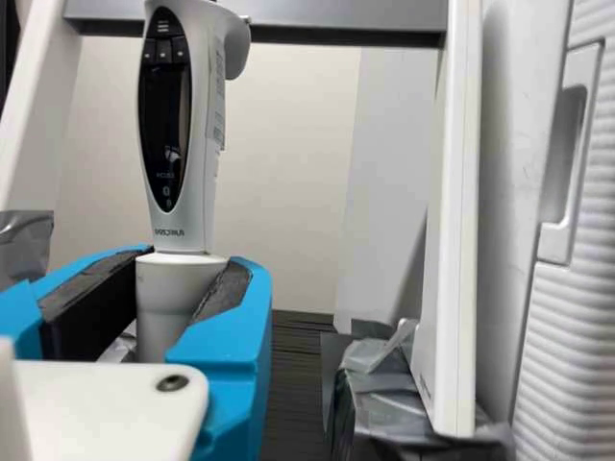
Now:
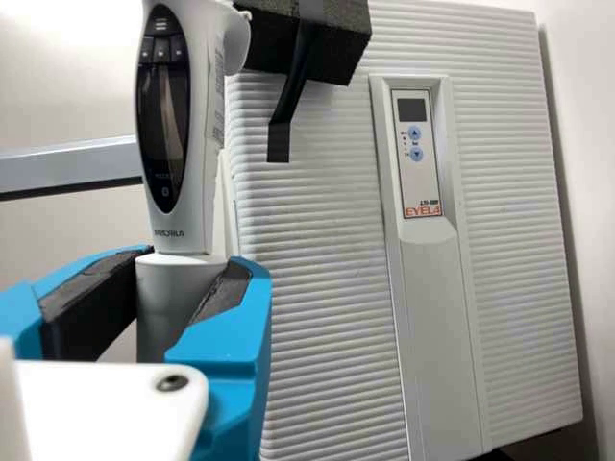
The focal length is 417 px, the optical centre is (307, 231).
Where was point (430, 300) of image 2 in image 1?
out of view
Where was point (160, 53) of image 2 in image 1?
moved
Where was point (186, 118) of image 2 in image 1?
moved
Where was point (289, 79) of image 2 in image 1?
out of view
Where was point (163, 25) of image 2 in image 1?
moved
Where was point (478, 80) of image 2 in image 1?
out of view
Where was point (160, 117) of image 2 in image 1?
moved
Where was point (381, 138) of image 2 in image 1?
out of view
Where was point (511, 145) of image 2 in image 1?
out of view
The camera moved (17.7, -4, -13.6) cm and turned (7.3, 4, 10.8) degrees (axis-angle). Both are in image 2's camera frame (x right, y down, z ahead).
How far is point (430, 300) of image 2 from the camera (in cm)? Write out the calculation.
In image 1: out of view, so can't triangulate
Estimated depth ≈ 38.7 cm
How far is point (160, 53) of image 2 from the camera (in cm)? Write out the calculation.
In image 1: it moved, so can't triangulate
Estimated depth ≈ 11.0 cm
